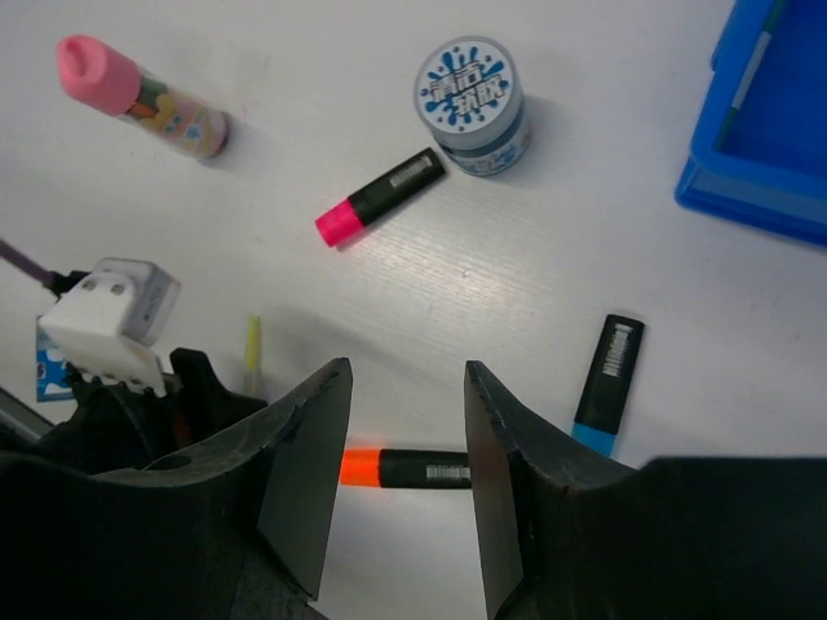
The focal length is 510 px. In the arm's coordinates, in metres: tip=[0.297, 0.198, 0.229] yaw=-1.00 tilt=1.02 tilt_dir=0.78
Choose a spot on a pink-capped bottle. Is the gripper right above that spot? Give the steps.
Pink-capped bottle: at (98, 76)
Spot straight below the gripper: (515, 368)
Gap right in the image: about -0.243 m
Gap up in the image: about 0.183 m
Image right, in the arm's axes = (cos(yaw), sin(yaw)) = (cos(-1.00), sin(-1.00)) = (0.540, -0.841)
Image up, in the arm's axes = (-sin(yaw), cos(yaw)) = (0.841, 0.540)
Move = gap right * image right + gap up * image up = -0.243 * (0.540, -0.841) + 0.183 * (0.841, 0.540) = (0.023, 0.303) m
New position = tip + move = (0.297, 0.198) + (0.023, 0.303) = (0.320, 0.501) m
Distance to move = sqrt(0.023^2 + 0.303^2) = 0.304 m
Lined up (within 0.02 m)? 0.304 >= 0.02, so no
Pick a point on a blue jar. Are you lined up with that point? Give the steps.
Blue jar: at (469, 100)
Spot straight below the gripper: (515, 368)
Gap right in the image: about -0.012 m
Gap up in the image: about 0.157 m
Image right, in the arm's axes = (cos(yaw), sin(yaw)) = (cos(-1.00), sin(-1.00)) = (0.540, -0.841)
Image up, in the arm's axes = (-sin(yaw), cos(yaw)) = (0.841, 0.540)
Move = gap right * image right + gap up * image up = -0.012 * (0.540, -0.841) + 0.157 * (0.841, 0.540) = (0.126, 0.095) m
New position = tip + move = (0.297, 0.198) + (0.126, 0.095) = (0.423, 0.293) m
Distance to move = sqrt(0.126^2 + 0.095^2) = 0.158 m
Lined up (within 0.02 m)? 0.158 >= 0.02, so no
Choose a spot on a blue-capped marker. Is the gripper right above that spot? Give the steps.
Blue-capped marker: at (607, 386)
Spot straight below the gripper: (515, 368)
Gap right in the image: about 0.059 m
Gap up in the image: about -0.012 m
Image right, in the arm's axes = (cos(yaw), sin(yaw)) = (cos(-1.00), sin(-1.00)) = (0.540, -0.841)
Image up, in the arm's axes = (-sin(yaw), cos(yaw)) = (0.841, 0.540)
Move = gap right * image right + gap up * image up = 0.059 * (0.540, -0.841) + (-0.012) * (0.841, 0.540) = (0.022, -0.056) m
New position = tip + move = (0.297, 0.198) + (0.022, -0.056) = (0.319, 0.142) m
Distance to move = sqrt(0.022^2 + (-0.056)^2) = 0.060 m
Lined up (within 0.02 m)? 0.060 >= 0.02, so no
